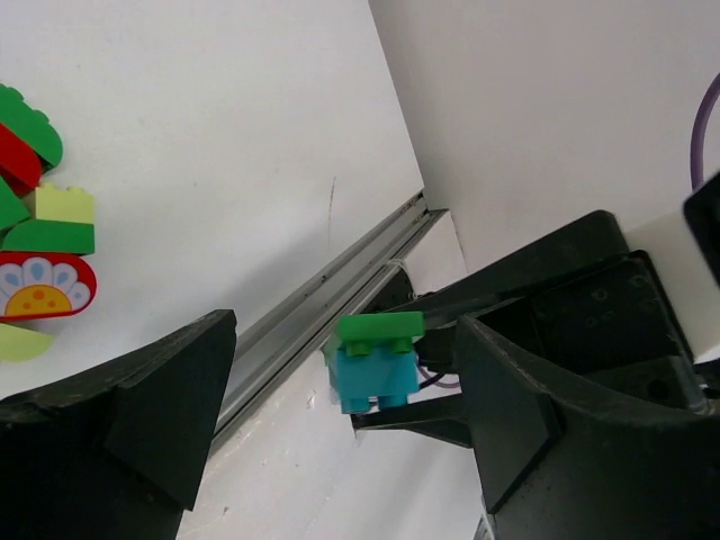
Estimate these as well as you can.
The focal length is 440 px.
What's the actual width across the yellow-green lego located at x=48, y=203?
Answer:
approx. 2.0 cm
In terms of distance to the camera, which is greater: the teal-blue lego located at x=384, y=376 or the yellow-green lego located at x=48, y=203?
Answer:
the yellow-green lego
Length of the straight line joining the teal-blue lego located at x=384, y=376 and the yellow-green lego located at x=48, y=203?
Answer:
approx. 22.9 cm
